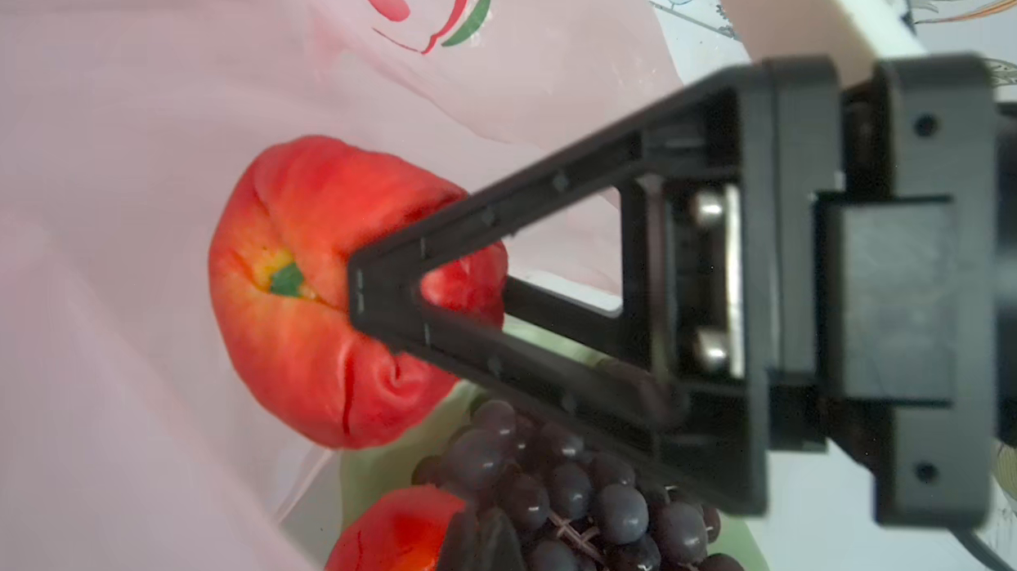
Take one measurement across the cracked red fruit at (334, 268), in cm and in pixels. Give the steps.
Real size ≈ 6.6 cm
Opposite edges: (325, 445), (341, 142)
Size in pixels = √((341 - 325)² + (445 - 142)²) = 303 px
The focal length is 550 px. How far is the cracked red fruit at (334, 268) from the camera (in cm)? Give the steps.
Distance from the camera = focal length · real size / size in pixels = 550 · 6.6 / 303 = 12.0 cm
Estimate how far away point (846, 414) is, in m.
0.090
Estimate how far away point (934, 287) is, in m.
0.078
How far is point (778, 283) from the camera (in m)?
0.083
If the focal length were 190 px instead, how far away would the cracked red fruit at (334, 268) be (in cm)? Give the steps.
Distance from the camera = focal length · real size / size in pixels = 190 · 6.6 / 303 = 4.1 cm
